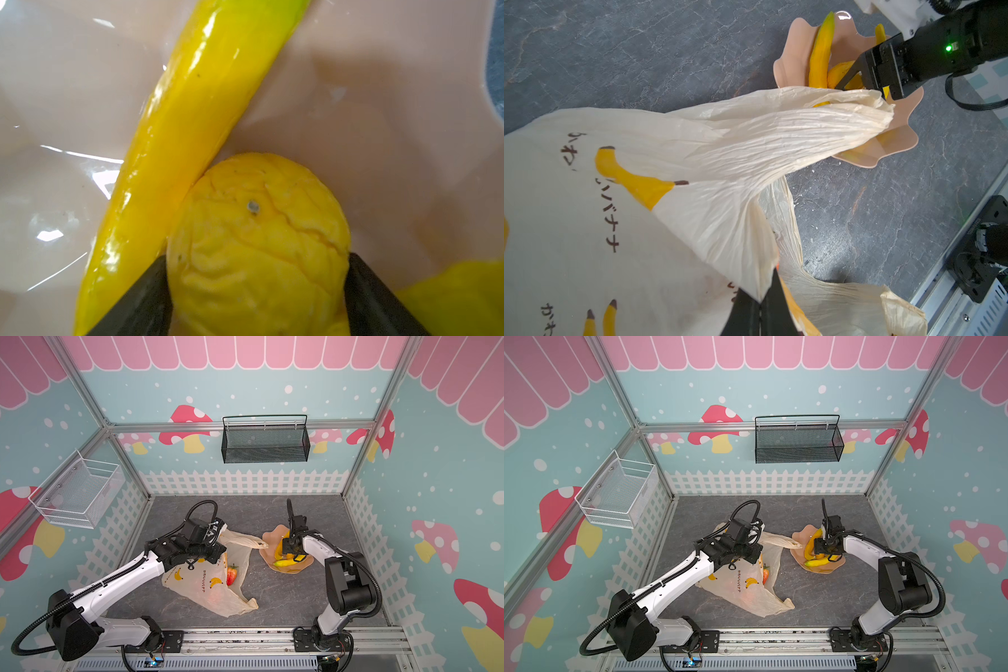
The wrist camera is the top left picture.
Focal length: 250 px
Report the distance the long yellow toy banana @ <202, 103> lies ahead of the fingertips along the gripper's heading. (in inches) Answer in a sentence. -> Ignoring sideways offset, the long yellow toy banana @ <202, 103> is ahead of the fingertips along the gripper's pointing direction by 0.6 inches.
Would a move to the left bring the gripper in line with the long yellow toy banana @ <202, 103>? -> Yes.
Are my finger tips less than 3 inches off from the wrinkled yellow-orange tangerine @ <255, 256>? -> Yes.
